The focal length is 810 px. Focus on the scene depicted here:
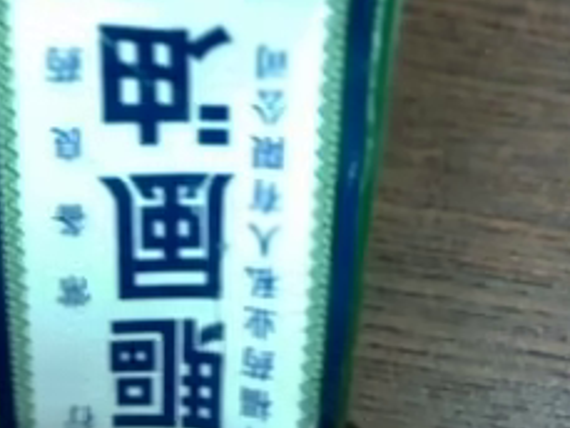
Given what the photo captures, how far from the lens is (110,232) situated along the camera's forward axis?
6.0 centimetres

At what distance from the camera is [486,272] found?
9.3 centimetres

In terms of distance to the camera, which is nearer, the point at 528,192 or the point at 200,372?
the point at 200,372

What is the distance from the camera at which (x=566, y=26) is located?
8.2 centimetres

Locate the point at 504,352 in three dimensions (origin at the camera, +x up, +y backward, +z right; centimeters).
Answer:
(-1.5, -9.7, 2.4)

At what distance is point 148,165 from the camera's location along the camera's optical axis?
5.8 cm

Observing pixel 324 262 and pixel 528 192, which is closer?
pixel 324 262

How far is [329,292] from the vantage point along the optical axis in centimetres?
6.5

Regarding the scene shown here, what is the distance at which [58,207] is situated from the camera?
5.8 centimetres

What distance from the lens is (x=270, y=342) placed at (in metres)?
0.065

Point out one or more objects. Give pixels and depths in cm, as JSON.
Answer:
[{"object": "small green-and-white printed carton", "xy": [165, 153], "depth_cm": 5.8}]

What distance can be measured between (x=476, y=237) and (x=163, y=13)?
0.050 meters

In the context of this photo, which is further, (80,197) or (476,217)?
(476,217)

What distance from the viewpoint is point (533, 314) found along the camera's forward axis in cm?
9.5

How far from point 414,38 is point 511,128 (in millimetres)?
14

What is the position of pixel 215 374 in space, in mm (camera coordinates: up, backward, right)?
(-13, -65, -6)
